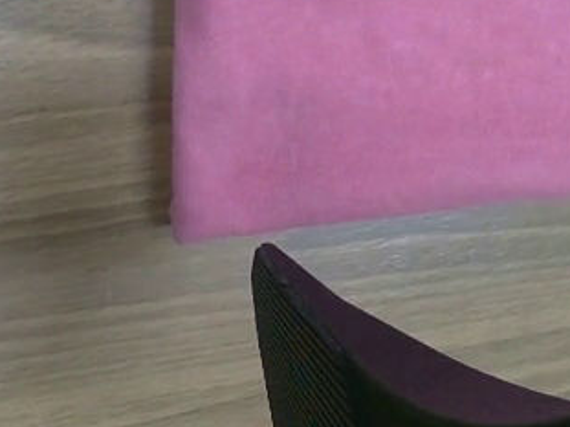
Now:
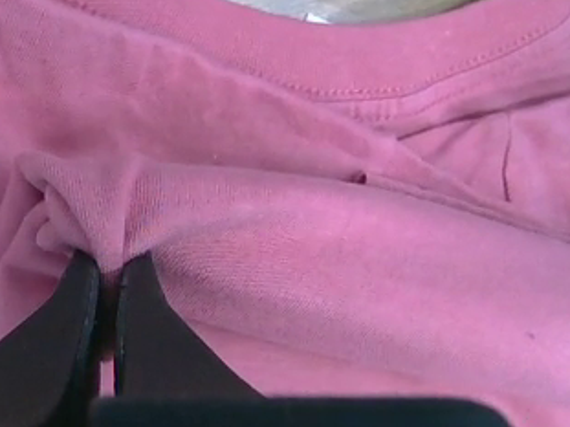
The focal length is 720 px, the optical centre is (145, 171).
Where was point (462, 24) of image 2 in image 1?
out of view
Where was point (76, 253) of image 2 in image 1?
moved
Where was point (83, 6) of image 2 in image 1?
out of view
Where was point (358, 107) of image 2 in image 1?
out of view
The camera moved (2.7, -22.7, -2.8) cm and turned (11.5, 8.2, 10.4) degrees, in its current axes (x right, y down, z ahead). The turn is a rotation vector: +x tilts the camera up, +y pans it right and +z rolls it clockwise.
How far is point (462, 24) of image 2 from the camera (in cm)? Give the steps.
Match in image 1: out of view, so can't triangulate
Estimated depth ≈ 21.8 cm
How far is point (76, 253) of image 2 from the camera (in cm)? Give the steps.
Match in image 1: it moved, so can't triangulate
Estimated depth ≈ 14.1 cm
